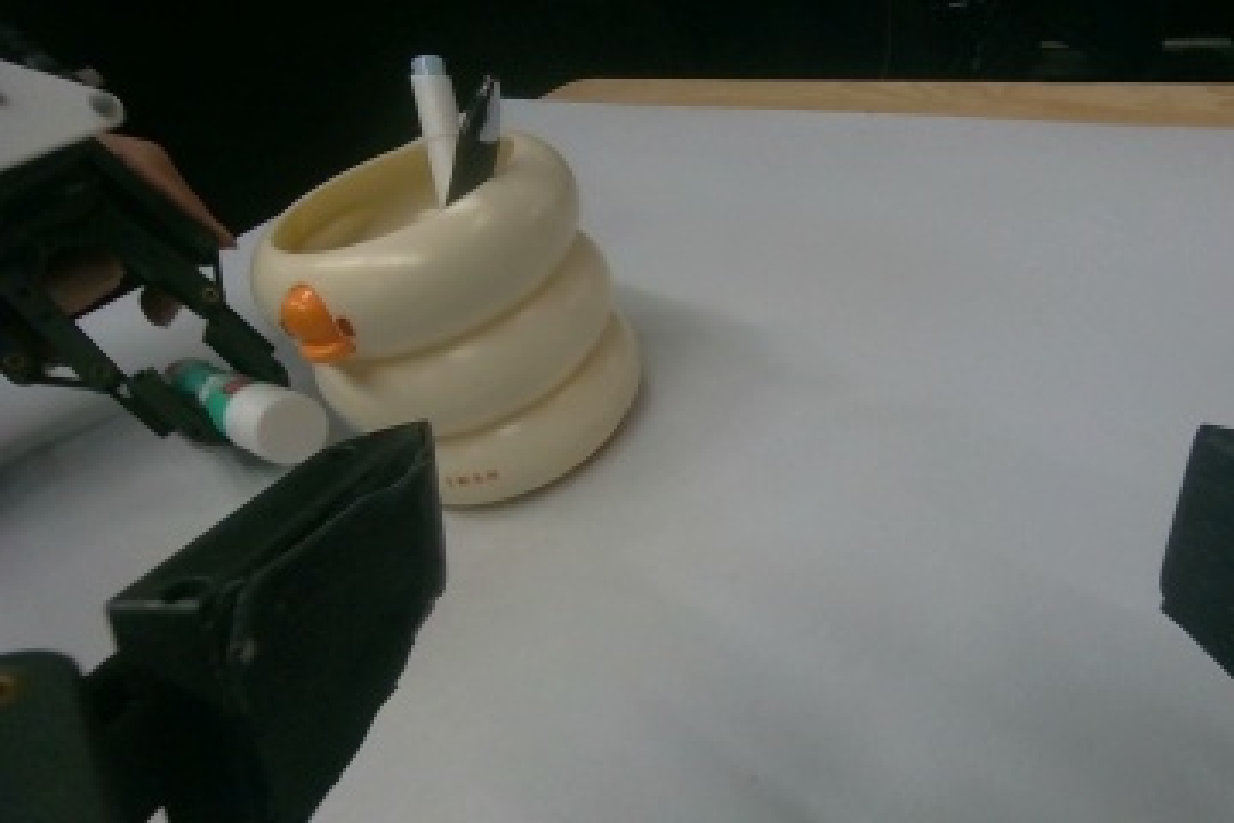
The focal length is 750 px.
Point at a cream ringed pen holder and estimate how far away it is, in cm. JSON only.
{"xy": [440, 306], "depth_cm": 20.1}
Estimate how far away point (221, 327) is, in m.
0.28
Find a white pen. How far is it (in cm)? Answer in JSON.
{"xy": [437, 104], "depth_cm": 24.2}
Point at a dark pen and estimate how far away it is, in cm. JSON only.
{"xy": [478, 149], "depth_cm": 20.5}
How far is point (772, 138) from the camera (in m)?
0.44
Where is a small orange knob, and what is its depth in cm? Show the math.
Pixel: (320, 334)
Opposite edges: (285, 299), (340, 354)
Size in the image = sqrt((340 - 285)^2 + (354 - 299)^2) = 78 px
Real size ≈ 2.0 cm
Distance = focal length * real size / size in the image = 750 * 2.0 / 78 = 19.2 cm
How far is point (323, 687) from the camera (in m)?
0.06
